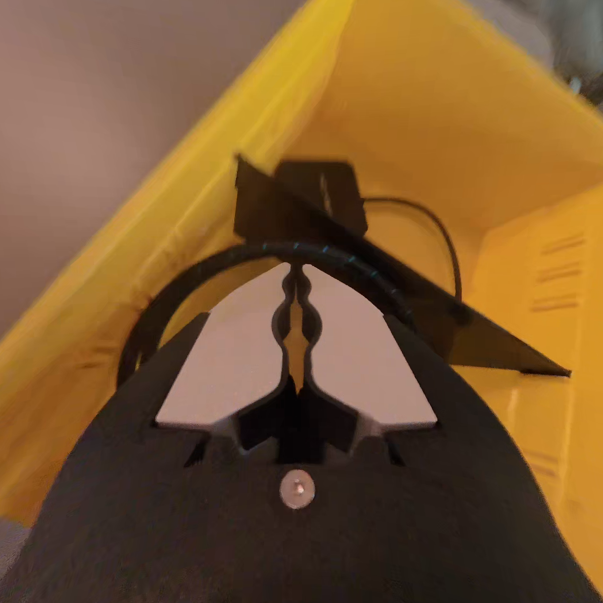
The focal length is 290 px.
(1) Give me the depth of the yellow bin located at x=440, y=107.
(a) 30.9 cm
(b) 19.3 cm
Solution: (b)
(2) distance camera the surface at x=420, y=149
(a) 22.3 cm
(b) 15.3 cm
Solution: (a)
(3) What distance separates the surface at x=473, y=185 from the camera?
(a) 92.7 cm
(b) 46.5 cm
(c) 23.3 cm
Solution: (c)
